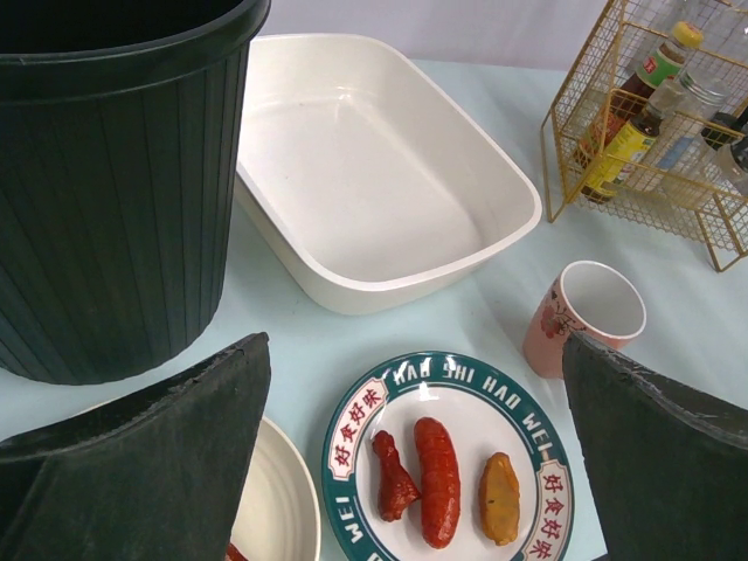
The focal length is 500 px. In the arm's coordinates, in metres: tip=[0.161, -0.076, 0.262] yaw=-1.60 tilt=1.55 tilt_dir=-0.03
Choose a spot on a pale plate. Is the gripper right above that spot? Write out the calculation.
Pale plate: pixel (443, 386)
Going straight down, the gripper lands at: (322, 529)
Error right in the image ≈ 0.091 m
Error up in the image ≈ 0.125 m
Image right, in the arm's axes = (cos(yaw), sin(yaw)) = (cos(-1.60), sin(-1.60)) = (-0.029, -1.000)
Image up, in the arm's axes = (-sin(yaw), cos(yaw)) = (1.000, -0.029)
Move = error right × image right + error up × image up = 0.091 × (-0.029, -1.000) + 0.125 × (1.000, -0.029) = (0.122, -0.095) m
New position = tip + move = (0.161, -0.076) + (0.122, -0.095) = (0.283, -0.171) m
Length of the move = √(0.122² + (-0.095)²) = 0.155 m
Lined up (within 0.02 m)? 0.155 ≥ 0.02, so no
